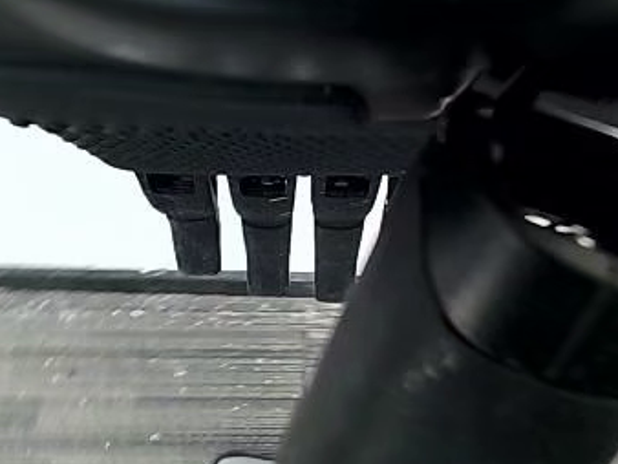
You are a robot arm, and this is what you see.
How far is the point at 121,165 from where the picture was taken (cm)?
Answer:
Roughly 9.4cm from the viewpoint.
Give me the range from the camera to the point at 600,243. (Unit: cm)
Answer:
Maybe 6.0cm.
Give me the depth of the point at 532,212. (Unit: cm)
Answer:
It's about 6.5cm away.
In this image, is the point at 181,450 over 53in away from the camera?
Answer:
no
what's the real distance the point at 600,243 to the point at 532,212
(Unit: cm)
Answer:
They're about 0.8cm apart.
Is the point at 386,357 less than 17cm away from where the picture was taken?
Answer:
yes
